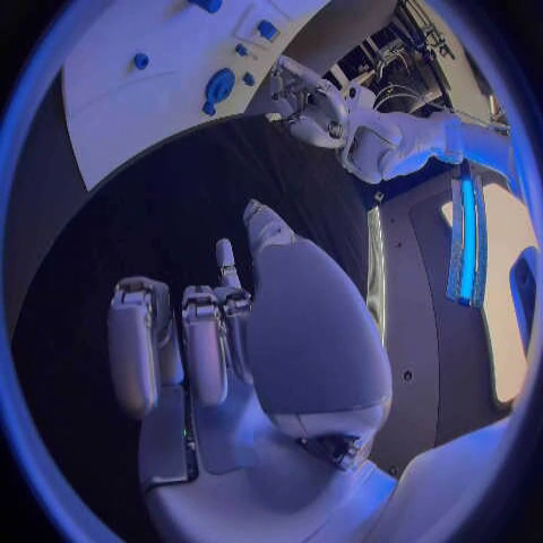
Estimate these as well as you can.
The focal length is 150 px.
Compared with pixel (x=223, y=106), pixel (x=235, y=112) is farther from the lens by 5.3cm.
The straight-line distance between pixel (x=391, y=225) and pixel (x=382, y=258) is 52.5cm.
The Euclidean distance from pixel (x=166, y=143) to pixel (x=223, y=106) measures 13.8cm.
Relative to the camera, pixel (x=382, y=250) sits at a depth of 162.4cm.
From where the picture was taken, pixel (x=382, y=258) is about 156.5cm away.
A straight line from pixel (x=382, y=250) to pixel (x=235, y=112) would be 205.5cm long.
